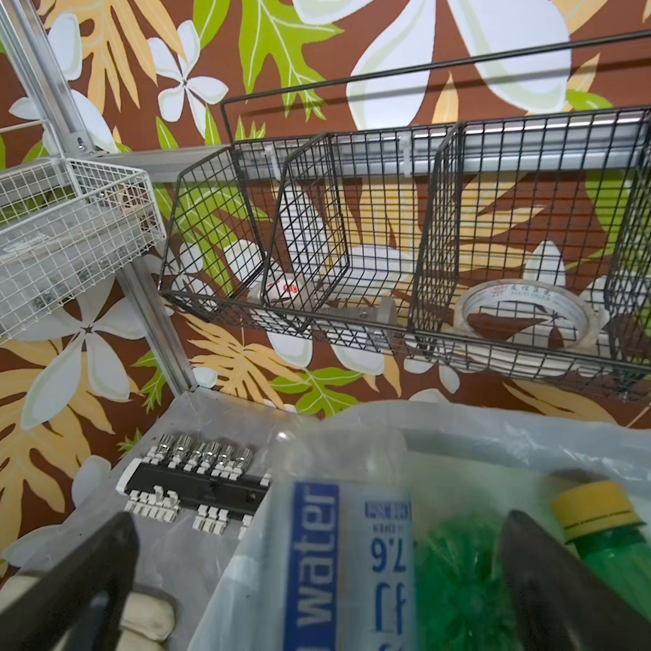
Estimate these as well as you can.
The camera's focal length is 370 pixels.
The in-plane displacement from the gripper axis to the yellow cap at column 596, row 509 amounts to 12.0 centimeters to the right and 4.7 centimeters down.
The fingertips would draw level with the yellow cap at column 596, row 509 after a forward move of 4.2 centimeters.
